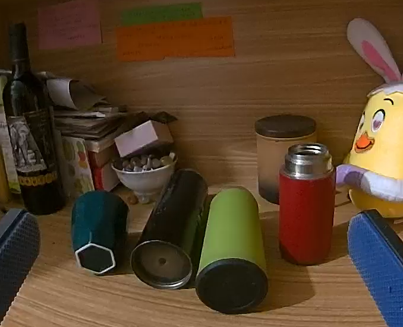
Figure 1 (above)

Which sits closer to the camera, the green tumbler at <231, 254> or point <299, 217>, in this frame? the green tumbler at <231, 254>
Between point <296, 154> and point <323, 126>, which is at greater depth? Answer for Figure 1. point <323, 126>
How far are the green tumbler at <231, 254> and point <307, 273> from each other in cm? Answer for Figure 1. around 11.3 centimetres
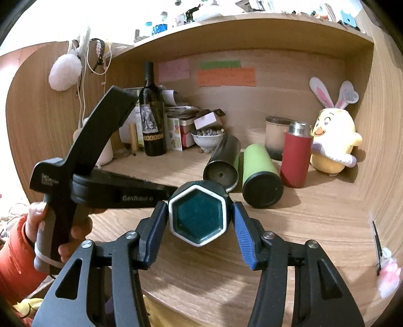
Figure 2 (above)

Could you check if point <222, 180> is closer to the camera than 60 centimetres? yes
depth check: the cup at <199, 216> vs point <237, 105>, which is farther point <237, 105>
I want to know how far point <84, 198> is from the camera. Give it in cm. around 8.1 centimetres
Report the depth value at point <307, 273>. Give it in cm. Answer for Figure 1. around 37.6 centimetres
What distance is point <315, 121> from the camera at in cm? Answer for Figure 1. around 50.8 centimetres
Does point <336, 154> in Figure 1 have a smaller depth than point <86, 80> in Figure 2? no
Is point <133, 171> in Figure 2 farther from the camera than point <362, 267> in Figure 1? yes
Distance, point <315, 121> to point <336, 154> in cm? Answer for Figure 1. around 9.2 centimetres
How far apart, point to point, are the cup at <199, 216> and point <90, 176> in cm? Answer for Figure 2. around 8.7 centimetres
